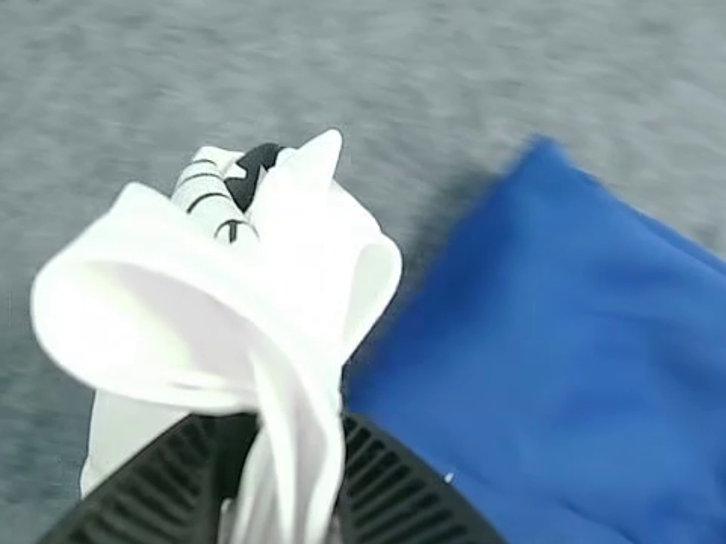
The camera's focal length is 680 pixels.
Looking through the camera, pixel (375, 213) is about 276 millimeters away.
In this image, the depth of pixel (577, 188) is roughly 244 millimeters.
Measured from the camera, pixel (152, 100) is 284 millimeters away.
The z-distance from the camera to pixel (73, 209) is 276 millimeters.
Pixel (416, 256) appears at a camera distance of 273 millimeters.
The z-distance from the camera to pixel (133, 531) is 89 millimeters.
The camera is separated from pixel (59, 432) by 263 millimeters.
